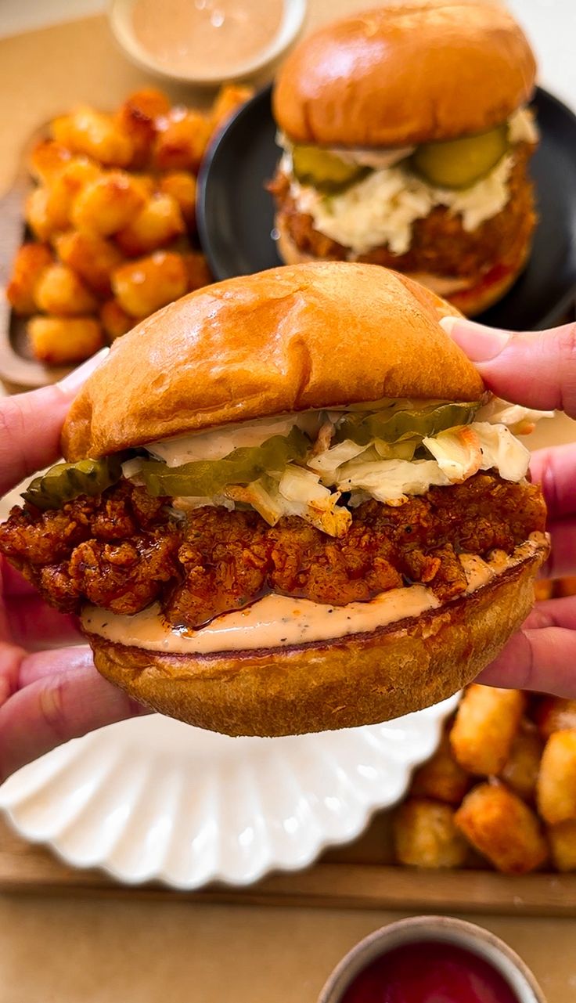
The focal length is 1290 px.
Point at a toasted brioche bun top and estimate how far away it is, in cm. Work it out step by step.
Location: (269, 355)
Edges: (74, 400), (453, 313)
Span in pixels = √((453 - 74)² + (400 - 313)²) = 389 px
True span ≈ 9.2 cm
Depth = focal length · true span / span in pixels = 1290 · 9.2 / 389 = 30.5 cm
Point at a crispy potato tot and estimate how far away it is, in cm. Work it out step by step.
Location: (502, 828)
Edges: (468, 793), (538, 867)
Span in pixels = √((538 - 468)² + (867 - 793)²) = 102 px
True span ≈ 3.1 cm
Depth = focal length · true span / span in pixels = 1290 · 3.1 / 102 = 39.2 cm
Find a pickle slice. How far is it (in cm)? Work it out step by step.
Location: (225, 467)
Edges: (146, 488), (308, 445)
Span in pixels = √((308 - 146)² + (488 - 445)²) = 168 px
True span ≈ 4.1 cm
Depth = focal length · true span / span in pixels = 1290 · 4.1 / 168 = 31.5 cm
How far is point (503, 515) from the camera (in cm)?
33.9
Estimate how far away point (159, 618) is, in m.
0.328
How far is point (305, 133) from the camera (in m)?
0.514
